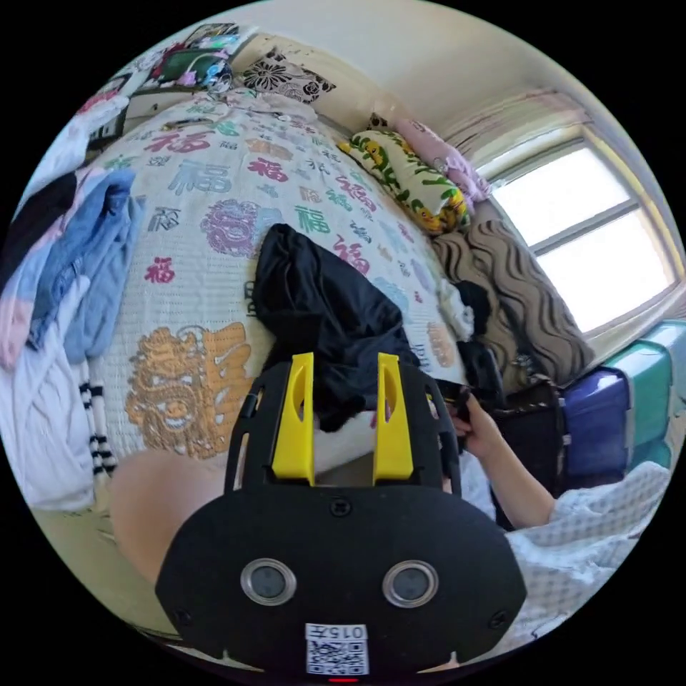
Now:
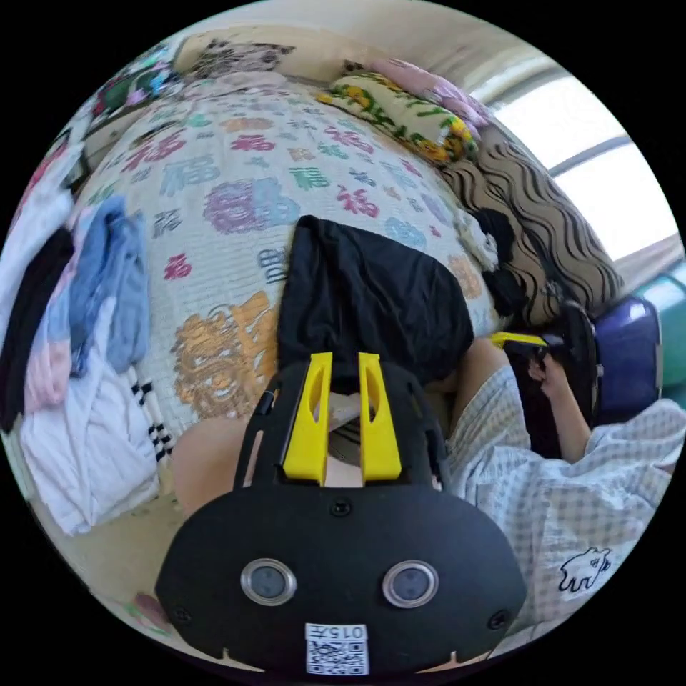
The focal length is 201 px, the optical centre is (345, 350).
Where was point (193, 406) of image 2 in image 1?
[140, 429]
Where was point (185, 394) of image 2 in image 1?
[135, 412]
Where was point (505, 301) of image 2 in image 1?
[475, 372]
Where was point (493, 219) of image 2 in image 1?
[473, 291]
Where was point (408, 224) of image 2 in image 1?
[394, 286]
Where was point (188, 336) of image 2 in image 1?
[151, 349]
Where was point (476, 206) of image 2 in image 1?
[458, 278]
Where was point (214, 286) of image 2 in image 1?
[192, 303]
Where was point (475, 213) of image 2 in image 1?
[457, 284]
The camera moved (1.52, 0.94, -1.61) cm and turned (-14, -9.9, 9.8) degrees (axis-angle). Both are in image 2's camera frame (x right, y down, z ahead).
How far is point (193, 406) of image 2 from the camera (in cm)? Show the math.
Same point in image 1: (140, 429)
Lens distortion: too large to triangulate
Estimated depth ≈ 23.8 cm
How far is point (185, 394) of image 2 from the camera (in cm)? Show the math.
Same point in image 1: (135, 412)
Lens distortion: too large to triangulate
Estimated depth ≈ 23.7 cm
